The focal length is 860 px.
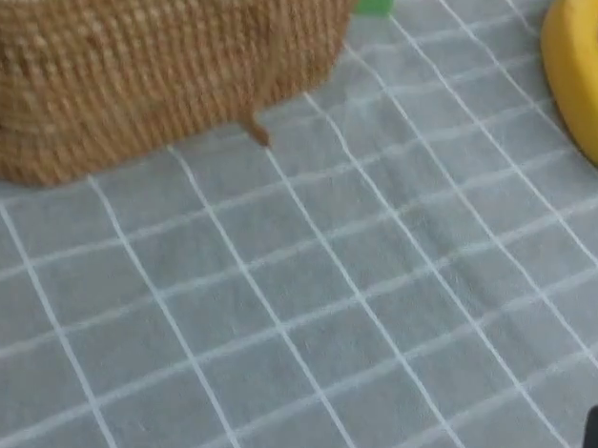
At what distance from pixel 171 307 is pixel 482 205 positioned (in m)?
0.207

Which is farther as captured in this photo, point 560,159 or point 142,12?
point 560,159

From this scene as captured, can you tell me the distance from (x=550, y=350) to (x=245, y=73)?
22.3 centimetres

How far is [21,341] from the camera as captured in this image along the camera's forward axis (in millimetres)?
387

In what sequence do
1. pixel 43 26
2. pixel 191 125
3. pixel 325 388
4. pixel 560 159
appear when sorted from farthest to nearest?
1. pixel 560 159
2. pixel 191 125
3. pixel 325 388
4. pixel 43 26

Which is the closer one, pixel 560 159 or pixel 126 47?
pixel 126 47

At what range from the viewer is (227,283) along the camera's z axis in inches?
17.19

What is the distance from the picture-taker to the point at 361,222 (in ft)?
1.600

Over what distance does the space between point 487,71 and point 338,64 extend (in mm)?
114

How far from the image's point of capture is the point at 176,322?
413mm

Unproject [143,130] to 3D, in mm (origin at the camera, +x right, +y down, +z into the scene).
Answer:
(-82, -49, 456)

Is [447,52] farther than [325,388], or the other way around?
[447,52]

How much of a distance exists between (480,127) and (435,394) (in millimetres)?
214

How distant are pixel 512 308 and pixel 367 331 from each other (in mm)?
89

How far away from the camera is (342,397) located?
0.410m

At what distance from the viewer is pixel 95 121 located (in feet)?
1.397

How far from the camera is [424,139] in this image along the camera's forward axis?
1.798ft

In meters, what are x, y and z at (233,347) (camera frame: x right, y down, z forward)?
(-0.032, 0.060, 0.413)

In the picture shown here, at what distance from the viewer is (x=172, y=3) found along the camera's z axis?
40.0cm

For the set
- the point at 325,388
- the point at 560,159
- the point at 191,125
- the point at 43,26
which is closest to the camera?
the point at 43,26

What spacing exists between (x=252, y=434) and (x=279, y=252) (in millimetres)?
108

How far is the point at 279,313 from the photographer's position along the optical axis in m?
0.433

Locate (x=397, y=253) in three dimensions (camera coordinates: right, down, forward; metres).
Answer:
(0.055, 0.016, 0.479)
